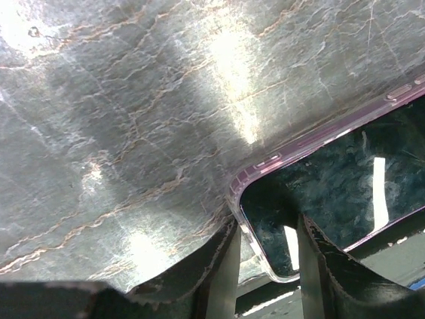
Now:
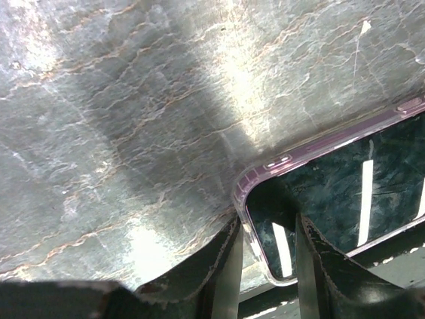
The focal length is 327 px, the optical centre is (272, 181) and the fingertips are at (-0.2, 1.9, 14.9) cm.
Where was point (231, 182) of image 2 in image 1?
[249, 157]
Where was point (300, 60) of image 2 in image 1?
[316, 28]
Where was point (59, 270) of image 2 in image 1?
[77, 253]
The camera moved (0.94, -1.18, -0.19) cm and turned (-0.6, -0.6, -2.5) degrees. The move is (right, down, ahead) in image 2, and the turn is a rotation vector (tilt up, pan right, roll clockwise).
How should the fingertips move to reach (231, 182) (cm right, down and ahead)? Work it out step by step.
Same point in image 1: (249, 157)
Lens distortion: small
Corrected for the turn = (249, 157) rotated by (0.6, 0.6, 2.5) degrees = (254, 153)
Parallax in y = 153 − 182 = -29 px
Pixels from centre = 153 − 181 = -28 px
Depth = (focal length × move down − pixels from centre × move ahead) / parallax = (327 × (-1.18) − (-28) × (-0.19)) / (-29) = (-385.86 − 5.32) / (-29) = -391.18 / (-29) = 13.5 cm
Right of the camera = (x − centre x) × depth / focal length = (231 − 272) × 13.5 / 327 = -1.7 cm
Down from the camera = (y − centre y) × depth / focal length = (182 − 181) × 13.5 / 327 = 0.0 cm
Offset = (right, down, depth) − fingertips = (-1.7, 0.0, 13.5) − (-0.2, 1.9, 14.9) = (-1.5, -1.9, -1.4) cm
Between the fingers? no
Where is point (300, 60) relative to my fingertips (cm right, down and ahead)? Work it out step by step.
Same point in image 1: (316, 28)
Lens distortion: small
Corrected for the turn = (316, 28) rotated by (0.6, 0.6, 2.5) degrees = (326, 26)
Parallax in y = 26 − 60 = -34 px
Pixels from centre = 26 − 181 = -155 px
Depth = (focal length × move down − pixels from centre × move ahead) / parallax = (327 × (-1.18) − (-155) × (-0.19)) / (-34) = (-385.86 − 29.45) / (-34) = -415.31 / (-34) = 12.2 cm
Right of the camera = (x − centre x) × depth / focal length = (300 − 272) × 12.2 / 327 = 1.0 cm
Down from the camera = (y − centre y) × depth / focal length = (60 − 181) × 12.2 / 327 = -4.5 cm
Offset = (right, down, depth) − fingertips = (1.0, -4.5, 12.2) − (-0.2, 1.9, 14.9) = (1.2, -6.4, -2.7) cm
Between the fingers? no
